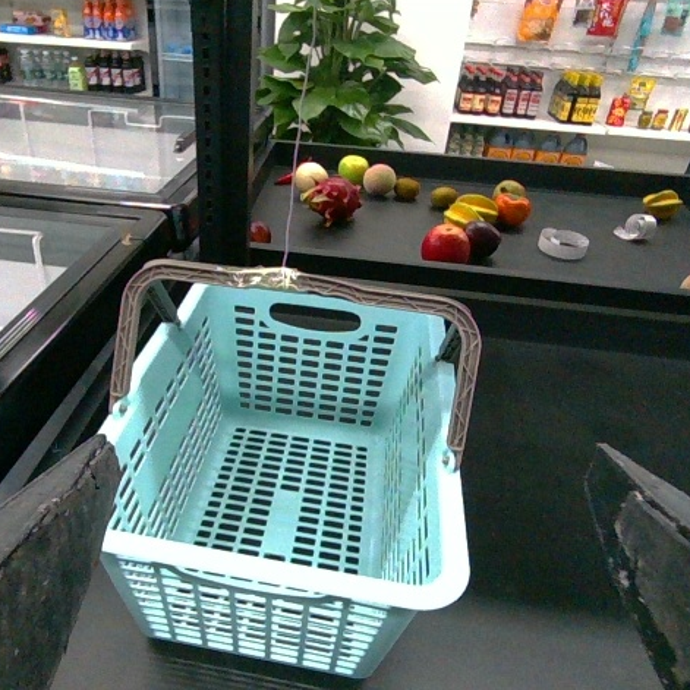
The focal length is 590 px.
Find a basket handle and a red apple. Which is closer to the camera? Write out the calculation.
Basket handle: at (262, 279), depth ≈ 46.1 cm
Red apple: at (444, 243), depth ≈ 118.2 cm
Depths: 46.1 < 118.2
Answer: basket handle
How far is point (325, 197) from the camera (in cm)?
132.6
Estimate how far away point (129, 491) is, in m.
0.491
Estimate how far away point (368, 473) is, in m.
0.713
